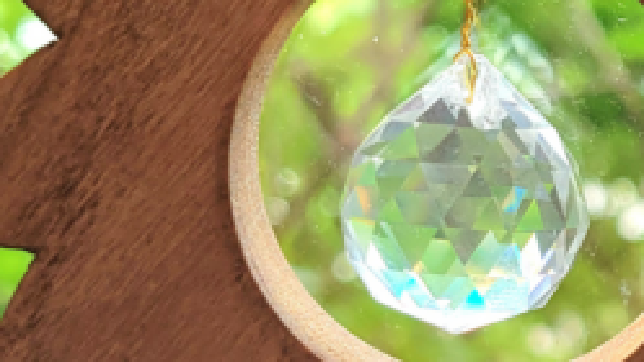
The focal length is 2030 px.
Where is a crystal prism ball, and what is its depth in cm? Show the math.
Pixel: (464, 205)
Opposite edges: (448, 332), (482, 60)
Size in the image = √((482 − 448)² + (332 − 60)²) = 274 px
Actual size ≈ 3.0 cm
Depth = focal length × actual size / size in the image = 2030 × 3.0 / 274 = 22.2 cm
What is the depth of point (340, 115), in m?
0.292
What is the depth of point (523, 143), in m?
0.226
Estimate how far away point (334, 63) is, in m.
0.291
